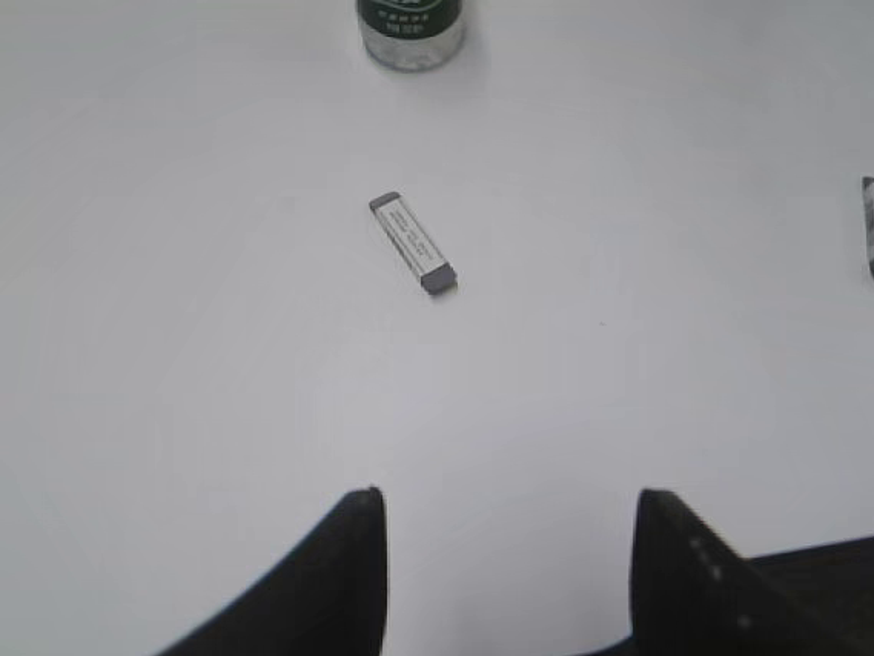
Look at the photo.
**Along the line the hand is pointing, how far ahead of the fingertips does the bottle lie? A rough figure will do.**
approx. 13 inches

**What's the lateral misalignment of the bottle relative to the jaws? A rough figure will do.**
2 inches left

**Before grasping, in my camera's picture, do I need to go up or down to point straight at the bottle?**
up

